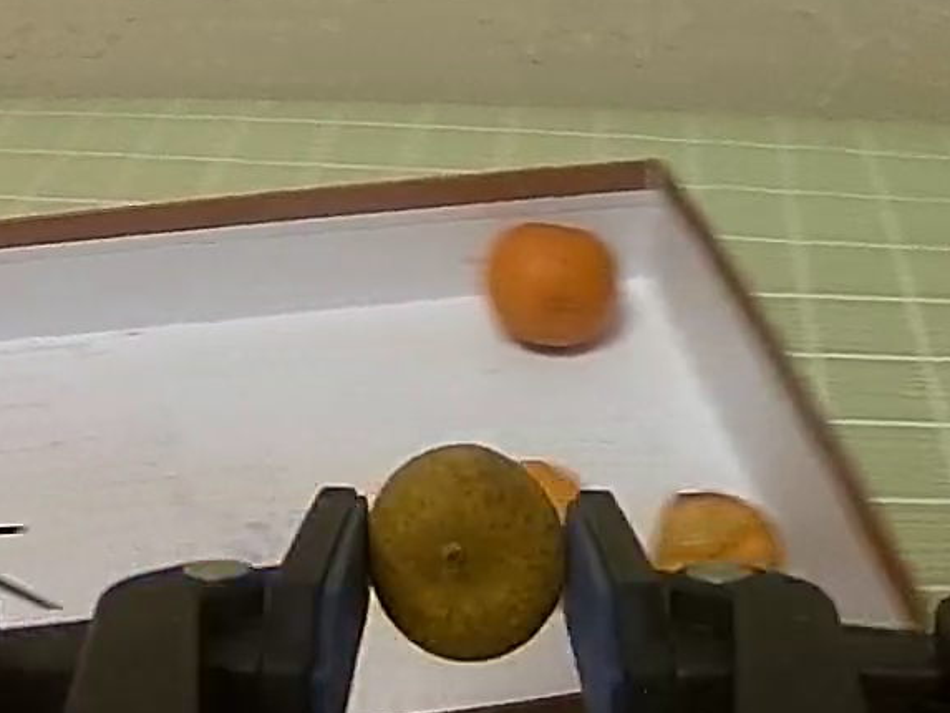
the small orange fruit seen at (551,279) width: 3.9 cm
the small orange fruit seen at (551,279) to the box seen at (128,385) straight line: 13.6 cm
